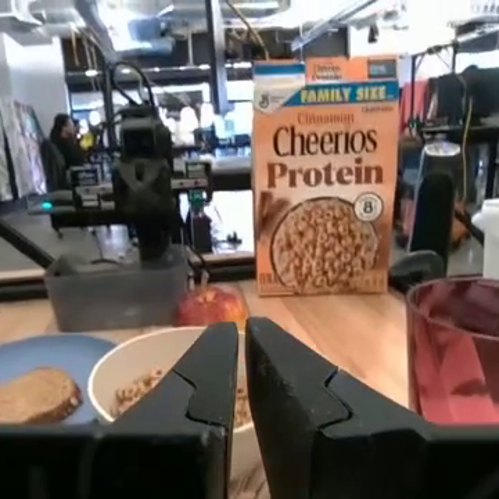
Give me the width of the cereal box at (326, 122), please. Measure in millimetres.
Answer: about 205 mm
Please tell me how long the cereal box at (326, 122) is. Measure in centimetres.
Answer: about 33.2 cm
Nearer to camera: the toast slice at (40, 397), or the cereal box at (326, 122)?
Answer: the toast slice
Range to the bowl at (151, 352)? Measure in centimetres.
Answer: about 38.7 cm
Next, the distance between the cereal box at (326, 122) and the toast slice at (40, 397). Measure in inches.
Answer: about 19.7 in
